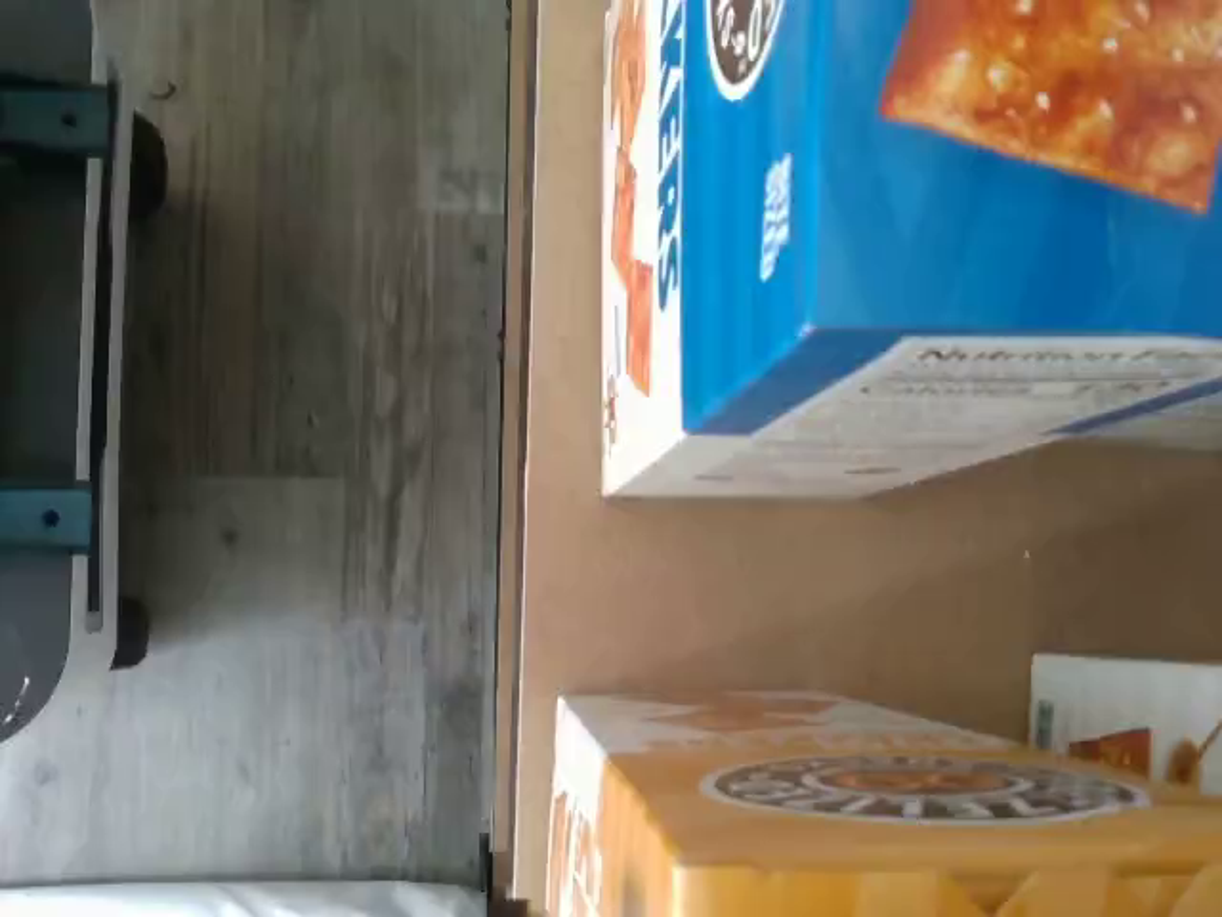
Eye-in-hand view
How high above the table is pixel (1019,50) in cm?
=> 21.5 cm.
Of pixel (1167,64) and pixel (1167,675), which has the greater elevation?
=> Pixel (1167,64).
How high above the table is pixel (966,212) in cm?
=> 21.3 cm.
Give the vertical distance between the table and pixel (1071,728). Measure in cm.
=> 2.3 cm.
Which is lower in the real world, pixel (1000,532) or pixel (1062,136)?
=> Pixel (1000,532).
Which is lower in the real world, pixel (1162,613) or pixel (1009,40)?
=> Pixel (1162,613).
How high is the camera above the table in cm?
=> 31.9 cm.
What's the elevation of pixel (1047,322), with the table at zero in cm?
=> 21.3 cm.
